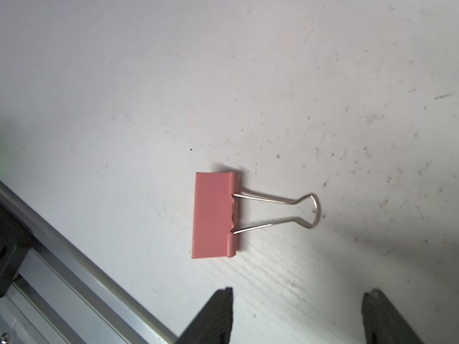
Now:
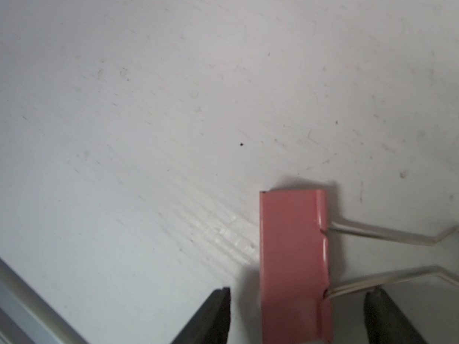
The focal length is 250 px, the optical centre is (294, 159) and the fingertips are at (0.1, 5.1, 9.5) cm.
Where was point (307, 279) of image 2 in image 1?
[220, 222]
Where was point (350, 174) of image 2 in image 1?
[249, 160]
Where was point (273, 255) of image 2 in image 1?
[202, 208]
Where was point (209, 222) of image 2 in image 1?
[175, 197]
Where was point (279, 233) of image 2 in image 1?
[205, 196]
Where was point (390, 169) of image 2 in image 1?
[271, 153]
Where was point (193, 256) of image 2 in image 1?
[166, 218]
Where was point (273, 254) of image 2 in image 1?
[202, 208]
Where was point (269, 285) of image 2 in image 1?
[199, 225]
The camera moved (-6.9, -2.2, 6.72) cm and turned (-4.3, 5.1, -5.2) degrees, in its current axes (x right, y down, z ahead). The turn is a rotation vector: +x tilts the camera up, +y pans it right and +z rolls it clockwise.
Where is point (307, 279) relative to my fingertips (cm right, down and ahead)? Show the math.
In image 1: (220, 222)
Lens distortion: small
Corrected for the turn = (220, 222) rotated by (4.3, -5.1, 5.2) degrees = (192, 196)
Parallax in x = 192 - 307 = -115 px
Pixels from centre = 192 - 294 = -102 px
Depth = (focal length * move right - pixels from centre * move ahead) / parallax = (250 * (-6.9) - (-102) * 6.72) / (-115) = (-1725 - (-685.44)) / (-115) = -1039.56 / (-115) = 9.0 cm
Right of the camera ~ 0.4 cm
Down from the camera ~ 4.1 cm
From the fingertips = (right, down, depth) - fingertips = (0.4, 4.1, 9.0) - (0.1, 5.1, 9.5) = (0.3, -1.0, -0.5) cm
Is that point where the fingertips would close? maybe
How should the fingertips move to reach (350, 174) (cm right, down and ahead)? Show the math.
In image 1: (249, 160)
Lens distortion: small
Corrected for the turn = (249, 160) rotated by (4.3, -5.1, 5.2) degrees = (226, 136)
Parallax in x = 226 - 350 = -124 px
Pixels from centre = 226 - 294 = -68 px
Depth = (focal length * move right - pixels from centre * move ahead) / parallax = (250 * (-6.9) - (-68) * 6.72) / (-124) = (-1725 - (-456.96)) / (-124) = -1268.04 / (-124) = 10.2 cm
Right of the camera = (x - centre x) * depth / focal length = (350 - 294) * 10.2 / 250 = 2.3 cm
Down from the camera = (y - centre y) * depth / focal length = (174 - 159) * 10.2 / 250 = 0.6 cm
From the fingertips = (right, down, depth) - fingertips = (2.3, 0.6, 10.2) - (0.1, 5.1, 9.5) = (2.2, -4.5, 0.7) cm
Is that point where the fingertips would close? no
